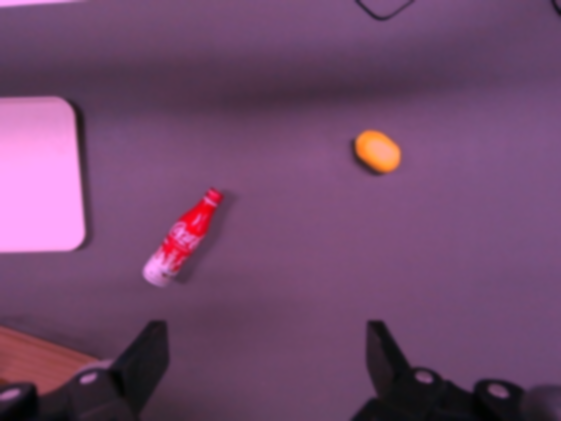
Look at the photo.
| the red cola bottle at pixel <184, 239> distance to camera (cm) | 56.1 |
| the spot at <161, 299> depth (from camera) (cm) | 61.7 |
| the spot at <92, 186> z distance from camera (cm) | 59.9 |
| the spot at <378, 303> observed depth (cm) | 61.9 |
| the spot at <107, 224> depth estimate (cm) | 60.5 |
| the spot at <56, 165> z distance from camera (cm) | 59.4 |
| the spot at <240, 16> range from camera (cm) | 57.5 |
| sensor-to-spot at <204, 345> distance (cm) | 62.4 |
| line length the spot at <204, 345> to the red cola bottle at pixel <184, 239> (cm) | 21.2 |
